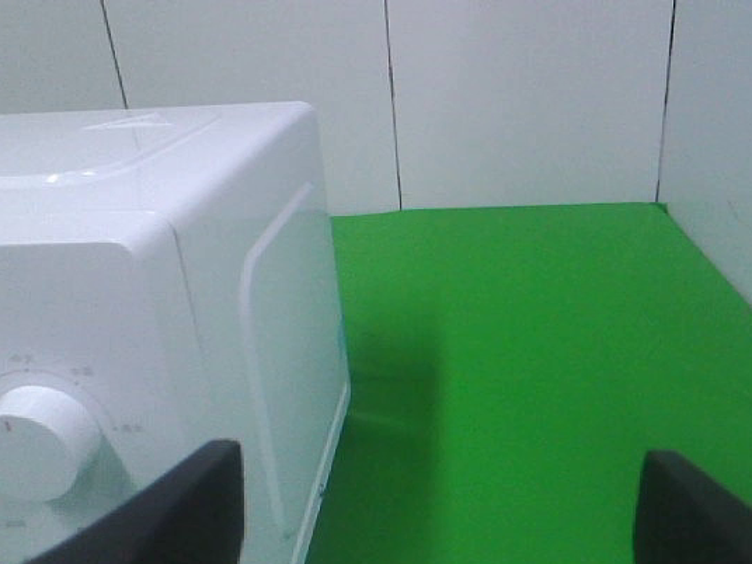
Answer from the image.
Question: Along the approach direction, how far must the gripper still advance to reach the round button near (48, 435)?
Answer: 10.3 cm

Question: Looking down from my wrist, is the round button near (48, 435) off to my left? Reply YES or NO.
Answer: YES

